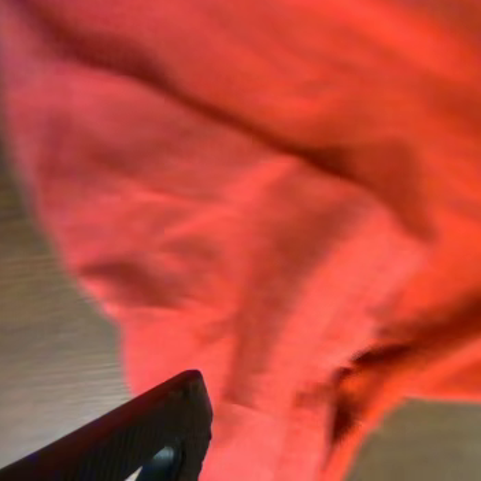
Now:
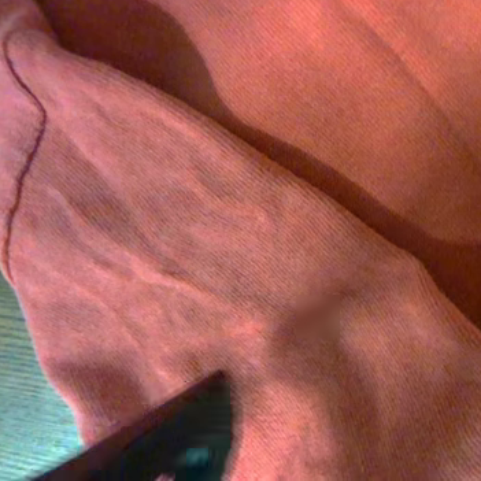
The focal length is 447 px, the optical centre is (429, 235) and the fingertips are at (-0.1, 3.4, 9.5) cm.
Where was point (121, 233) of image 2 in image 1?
[125, 170]
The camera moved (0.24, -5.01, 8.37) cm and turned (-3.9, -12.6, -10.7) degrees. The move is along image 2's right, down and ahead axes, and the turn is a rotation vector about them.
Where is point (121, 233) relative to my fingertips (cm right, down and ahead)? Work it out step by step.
In image 1: (125, 170)
Lens distortion: small
Corrected for the turn = (125, 170) rotated by (3.9, 12.6, 10.7) degrees = (266, 106)
Disparity in x = 266 - 121 = 145 px
Pixels from centre = 266 - 429 = -163 px
Depth = (focal length * move right - pixels from centre * move ahead) / disparity = (447 * 0.24 - (-163) * 8.37) / 145 = (107.28 - (-1364.31)) / 145 = 1471.59 / 145 = 10.1 cm
Right of the camera = (x - centre x) * depth / focal length = (121 - 429) * 10.1 / 447 = -7.0 cm
Down from the camera = (y - centre y) * depth / focal length = (233 - 235) * 10.1 / 447 = 0.0 cm
From the fingertips = (right, down, depth) - fingertips = (-7.0, 0.0, 10.1) - (-0.1, 3.4, 9.5) = (-6.9, -3.4, 0.6) cm
If I closed now, would that point be between the fingertips? no
